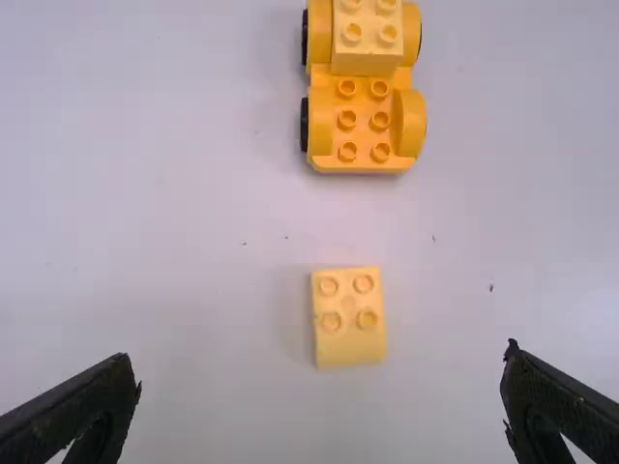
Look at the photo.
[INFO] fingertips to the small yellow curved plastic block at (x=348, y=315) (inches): 3
